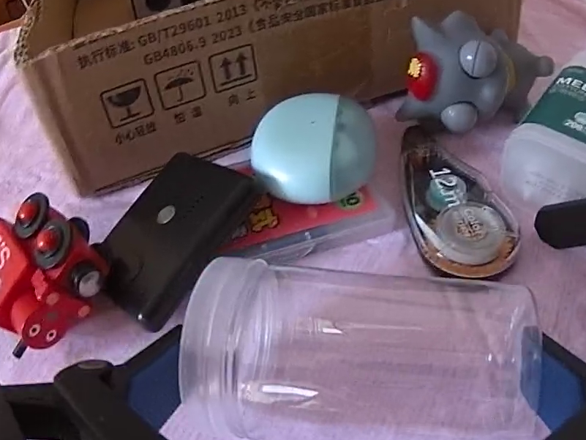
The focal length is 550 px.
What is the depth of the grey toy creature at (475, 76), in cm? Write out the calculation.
Physical size ≈ 4.5 cm
Edges: (463, 132), (485, 34)
Size in pixels = √((485 − 463)² + (132 − 34)²) = 100 px
Distance from the camera = focal length × physical size / size in pixels = 550 × 4.5 / 100 = 24.8 cm
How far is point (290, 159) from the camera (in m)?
0.204
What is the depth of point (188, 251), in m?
0.182
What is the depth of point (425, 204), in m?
0.214
